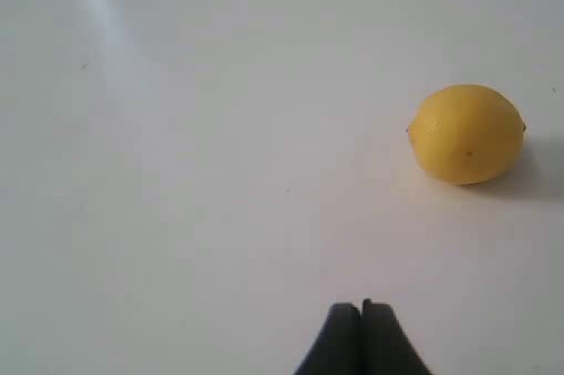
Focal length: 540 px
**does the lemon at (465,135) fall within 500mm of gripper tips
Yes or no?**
Yes.

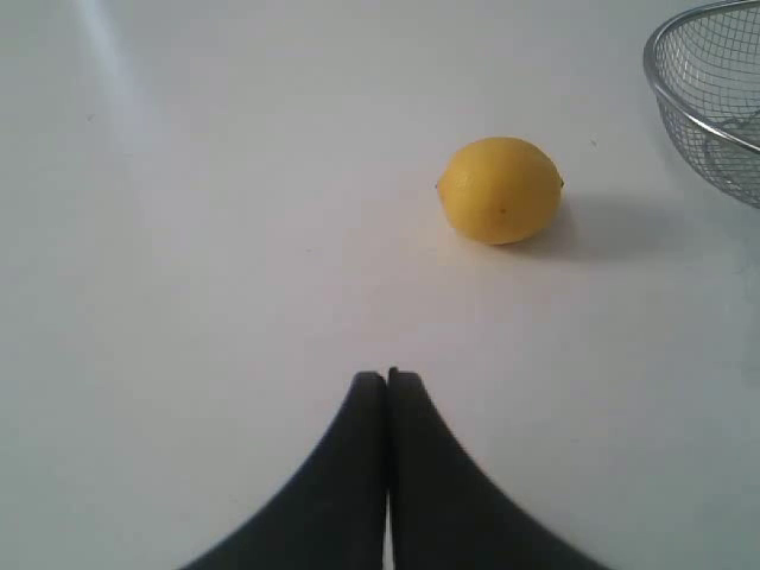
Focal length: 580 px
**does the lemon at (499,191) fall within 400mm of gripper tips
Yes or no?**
Yes.

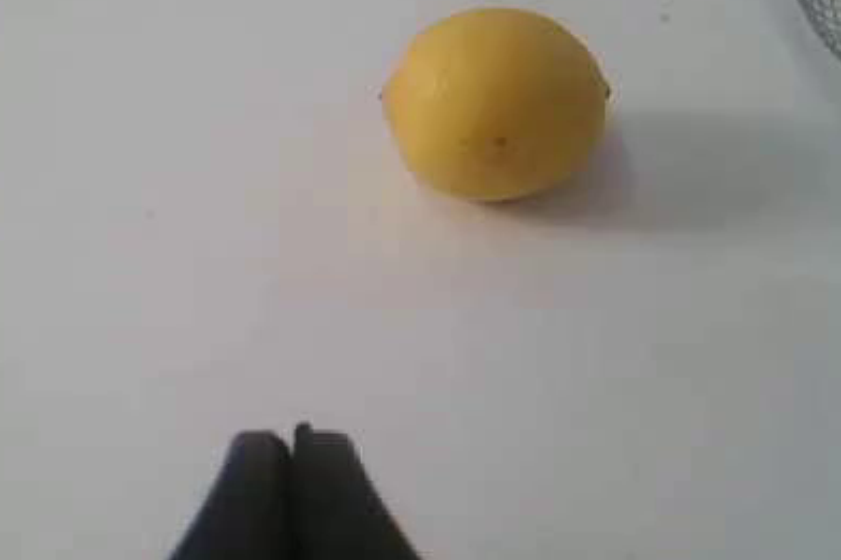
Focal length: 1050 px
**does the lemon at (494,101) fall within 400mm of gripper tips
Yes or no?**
Yes.

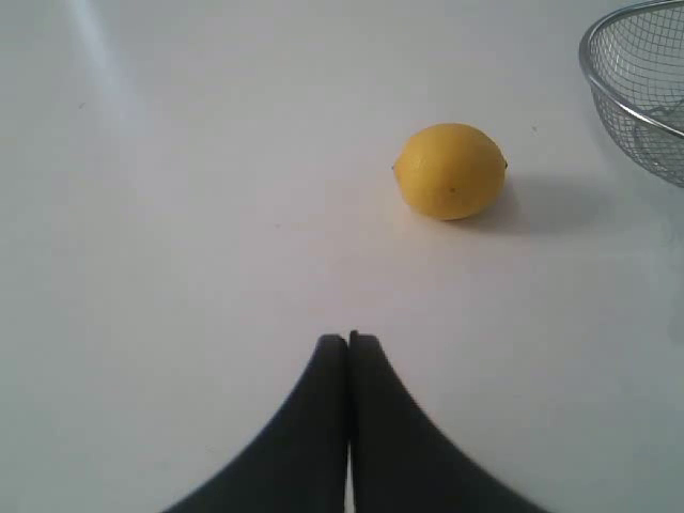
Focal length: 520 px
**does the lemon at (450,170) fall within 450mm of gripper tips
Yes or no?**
Yes.

